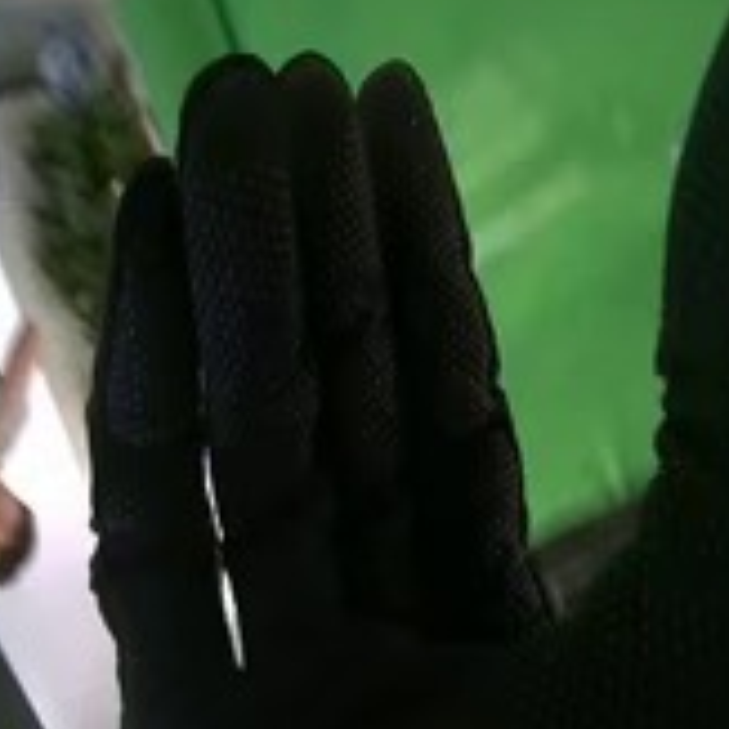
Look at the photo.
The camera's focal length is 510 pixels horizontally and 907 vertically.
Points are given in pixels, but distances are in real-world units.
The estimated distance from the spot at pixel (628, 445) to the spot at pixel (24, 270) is 2.97 m.
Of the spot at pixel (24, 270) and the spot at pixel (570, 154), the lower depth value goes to the spot at pixel (570, 154).
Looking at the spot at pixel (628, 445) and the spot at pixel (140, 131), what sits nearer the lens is the spot at pixel (628, 445).
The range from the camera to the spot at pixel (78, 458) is 2.90 m.
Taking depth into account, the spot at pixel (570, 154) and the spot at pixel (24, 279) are 2.83 m apart.
